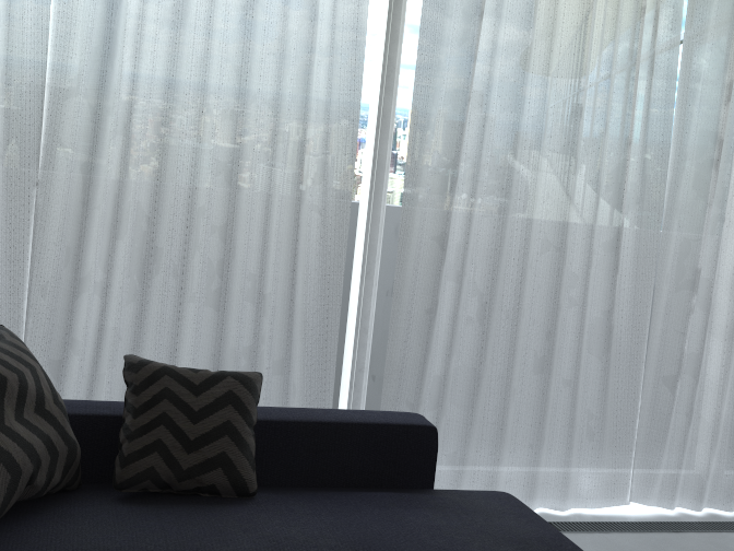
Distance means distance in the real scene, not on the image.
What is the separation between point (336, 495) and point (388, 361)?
2.88ft

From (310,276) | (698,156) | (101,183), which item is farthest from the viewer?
(698,156)

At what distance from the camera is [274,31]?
11.3 ft

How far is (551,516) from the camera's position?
3.88 metres

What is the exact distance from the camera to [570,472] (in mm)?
3911

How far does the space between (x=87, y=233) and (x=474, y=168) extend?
1.43 meters

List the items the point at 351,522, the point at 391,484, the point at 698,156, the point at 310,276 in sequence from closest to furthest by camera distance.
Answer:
the point at 351,522 → the point at 391,484 → the point at 310,276 → the point at 698,156

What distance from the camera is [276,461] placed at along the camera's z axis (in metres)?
2.94

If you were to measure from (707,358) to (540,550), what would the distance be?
5.84 ft

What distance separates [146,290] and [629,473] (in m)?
2.10

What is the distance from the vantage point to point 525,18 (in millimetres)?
3607

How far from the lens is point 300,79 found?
3463mm

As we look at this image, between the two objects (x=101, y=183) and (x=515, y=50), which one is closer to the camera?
(x=101, y=183)

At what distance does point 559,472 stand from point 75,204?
214 cm

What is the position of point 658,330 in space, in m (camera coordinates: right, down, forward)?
(1.20, 0.23, 3.98)

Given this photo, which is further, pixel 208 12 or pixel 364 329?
pixel 364 329

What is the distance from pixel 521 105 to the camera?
363 cm

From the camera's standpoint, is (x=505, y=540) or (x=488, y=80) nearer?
(x=505, y=540)

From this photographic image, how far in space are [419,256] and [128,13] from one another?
1.37 meters

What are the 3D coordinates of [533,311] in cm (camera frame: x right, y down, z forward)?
(66, 14, 383)

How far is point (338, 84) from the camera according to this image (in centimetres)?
354

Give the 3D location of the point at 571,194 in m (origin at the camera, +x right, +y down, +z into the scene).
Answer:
(0.79, -0.32, 3.73)

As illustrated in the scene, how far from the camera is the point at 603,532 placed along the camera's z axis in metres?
3.75
